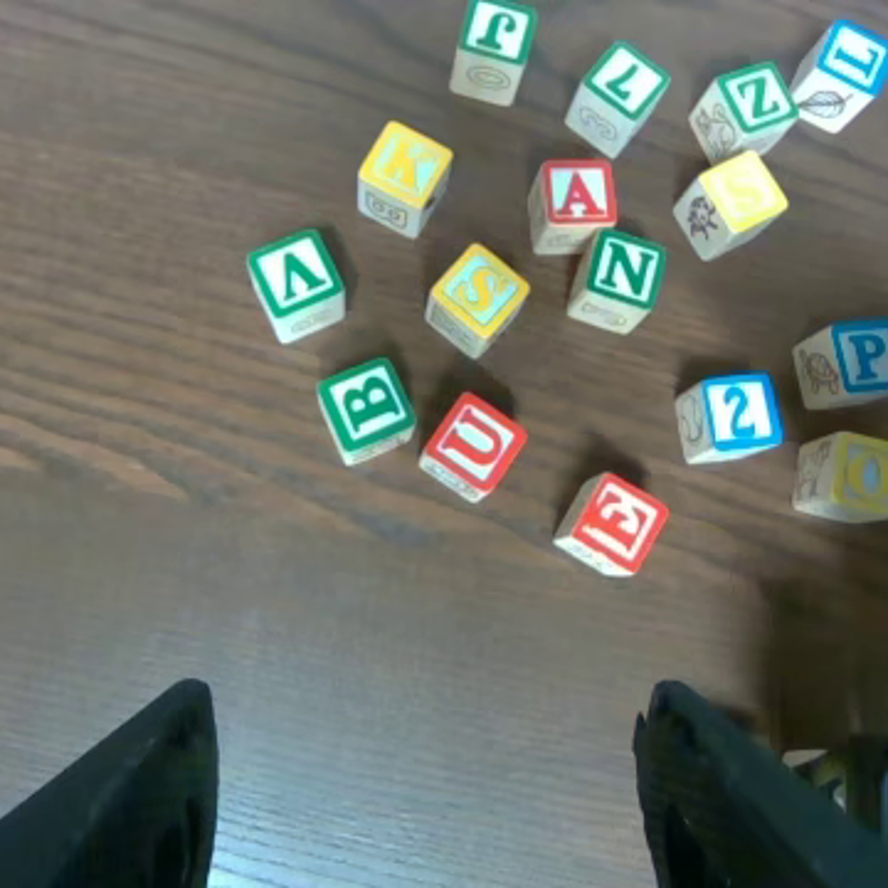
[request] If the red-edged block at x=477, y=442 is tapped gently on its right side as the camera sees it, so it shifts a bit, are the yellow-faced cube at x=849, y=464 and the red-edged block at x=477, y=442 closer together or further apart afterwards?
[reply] further apart
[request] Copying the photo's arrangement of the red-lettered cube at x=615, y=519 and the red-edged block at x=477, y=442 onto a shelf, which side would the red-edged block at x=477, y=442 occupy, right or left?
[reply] left
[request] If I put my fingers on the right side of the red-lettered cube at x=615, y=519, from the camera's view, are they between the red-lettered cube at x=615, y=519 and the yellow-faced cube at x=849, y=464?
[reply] yes
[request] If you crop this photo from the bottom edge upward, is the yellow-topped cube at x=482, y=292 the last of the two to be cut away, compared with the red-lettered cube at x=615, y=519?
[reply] yes
